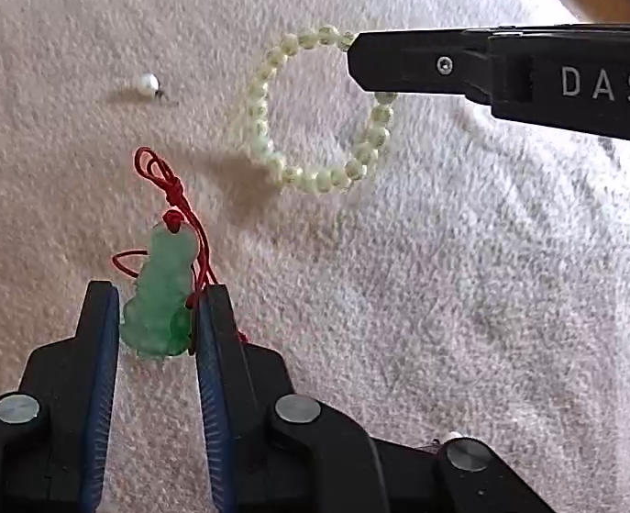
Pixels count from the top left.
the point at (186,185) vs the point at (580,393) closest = The point at (186,185)
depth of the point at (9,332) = 158mm
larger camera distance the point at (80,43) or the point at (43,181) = The point at (80,43)
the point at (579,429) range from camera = 231mm
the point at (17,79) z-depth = 193mm
